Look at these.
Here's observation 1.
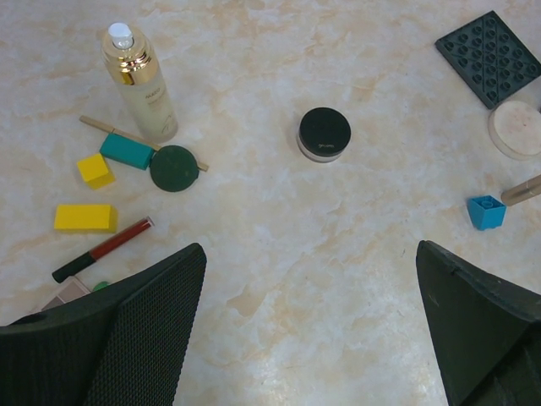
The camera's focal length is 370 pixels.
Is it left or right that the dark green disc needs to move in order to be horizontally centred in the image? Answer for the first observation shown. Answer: right
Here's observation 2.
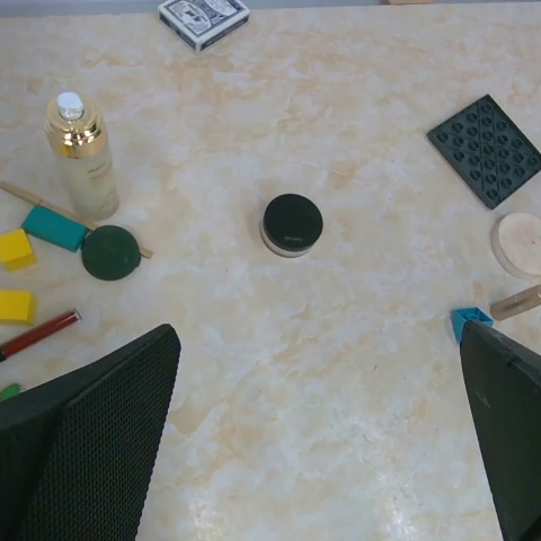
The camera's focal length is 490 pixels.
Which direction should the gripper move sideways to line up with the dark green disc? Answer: left
